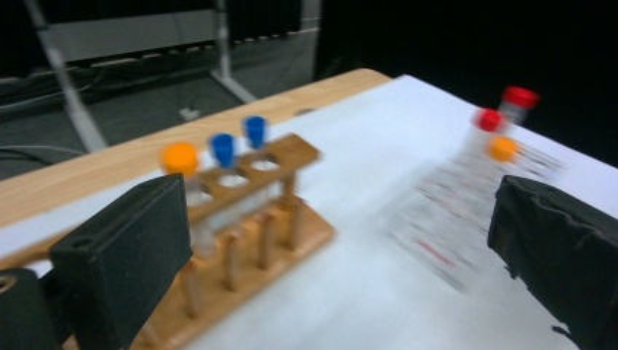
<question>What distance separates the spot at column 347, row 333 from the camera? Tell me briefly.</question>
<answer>It's 23.8 cm away.</answer>
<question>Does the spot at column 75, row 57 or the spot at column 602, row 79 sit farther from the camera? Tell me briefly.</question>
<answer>The spot at column 75, row 57 is further away.</answer>
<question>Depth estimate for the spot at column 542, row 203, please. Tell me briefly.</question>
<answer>Roughly 7.2 cm from the viewpoint.</answer>
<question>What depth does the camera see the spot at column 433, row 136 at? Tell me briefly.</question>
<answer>Depth: 46.4 cm.</answer>
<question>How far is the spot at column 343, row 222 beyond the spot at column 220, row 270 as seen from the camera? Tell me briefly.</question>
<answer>That's about 7.1 cm.</answer>
